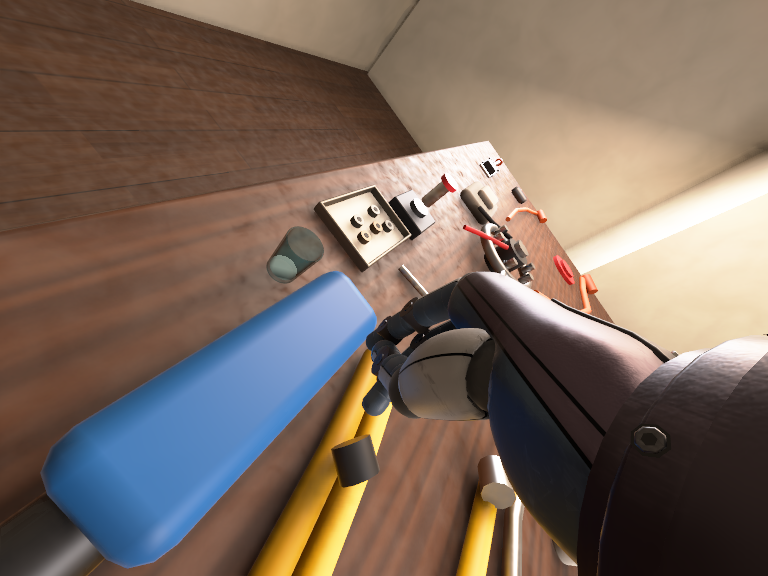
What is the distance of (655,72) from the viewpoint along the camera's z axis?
232.3 centimetres

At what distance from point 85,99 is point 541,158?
323.1 cm

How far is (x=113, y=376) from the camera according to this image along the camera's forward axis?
0.892ft

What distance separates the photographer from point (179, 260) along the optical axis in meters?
0.356

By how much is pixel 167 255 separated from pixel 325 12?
2.859m

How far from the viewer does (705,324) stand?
2.200m

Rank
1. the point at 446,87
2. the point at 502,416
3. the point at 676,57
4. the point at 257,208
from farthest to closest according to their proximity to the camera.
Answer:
the point at 446,87
the point at 676,57
the point at 257,208
the point at 502,416

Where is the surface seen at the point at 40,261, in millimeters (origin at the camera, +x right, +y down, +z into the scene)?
(-315, -24, 274)

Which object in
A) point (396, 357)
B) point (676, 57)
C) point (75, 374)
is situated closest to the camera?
point (396, 357)

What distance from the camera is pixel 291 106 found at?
79.38 inches

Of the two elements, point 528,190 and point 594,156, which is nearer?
point 594,156

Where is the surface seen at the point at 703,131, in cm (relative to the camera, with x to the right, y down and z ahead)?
(250.5, -122.7, 233.9)

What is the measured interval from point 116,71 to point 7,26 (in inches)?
11.29

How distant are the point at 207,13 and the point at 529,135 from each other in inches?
105.36

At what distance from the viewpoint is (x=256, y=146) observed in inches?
63.74

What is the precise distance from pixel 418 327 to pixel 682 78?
137.72 inches

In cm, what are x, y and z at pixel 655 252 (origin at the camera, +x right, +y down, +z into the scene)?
(196.2, -25.6, 215.5)

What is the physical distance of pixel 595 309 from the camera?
6.607 ft

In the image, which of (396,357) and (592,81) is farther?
(592,81)

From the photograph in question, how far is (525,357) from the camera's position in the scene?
6.2cm

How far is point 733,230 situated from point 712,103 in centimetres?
110.4

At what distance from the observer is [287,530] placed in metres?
0.282

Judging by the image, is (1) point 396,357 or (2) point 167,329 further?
(2) point 167,329
